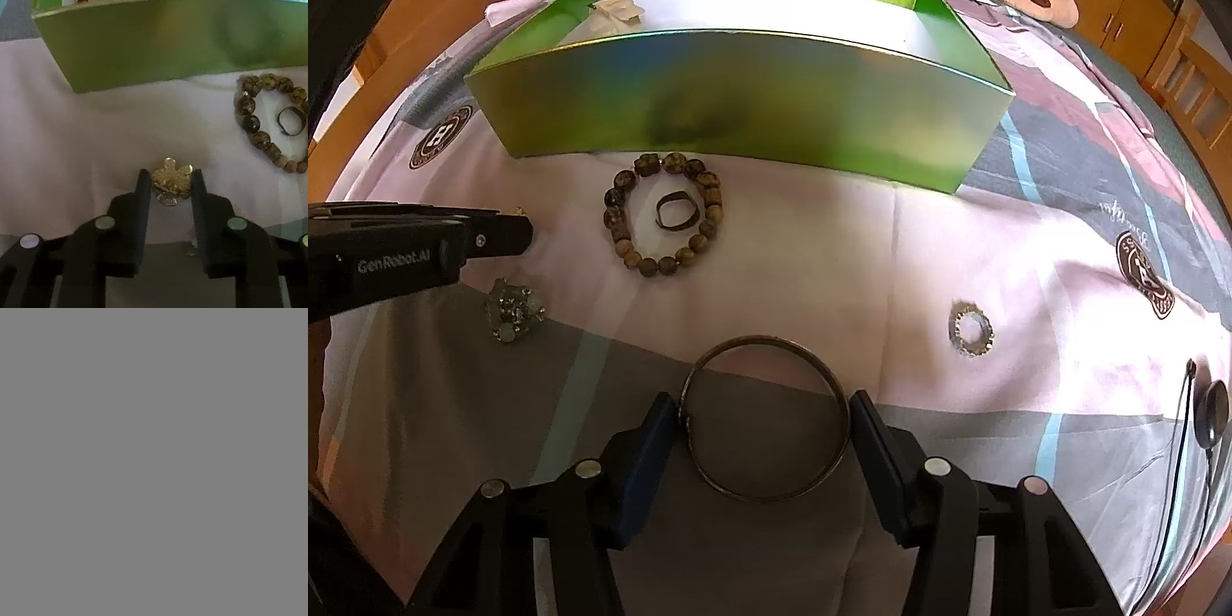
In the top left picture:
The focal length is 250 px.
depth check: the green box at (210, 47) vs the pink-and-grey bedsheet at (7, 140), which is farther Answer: The pink-and-grey bedsheet
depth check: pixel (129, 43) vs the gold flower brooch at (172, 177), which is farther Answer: The gold flower brooch at (172, 177)
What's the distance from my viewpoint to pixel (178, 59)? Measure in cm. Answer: 12.2 cm
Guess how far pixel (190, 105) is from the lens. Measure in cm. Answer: 14.4 cm
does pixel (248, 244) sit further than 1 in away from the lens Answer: Yep
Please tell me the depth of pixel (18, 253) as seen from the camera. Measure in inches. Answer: 2.6 in
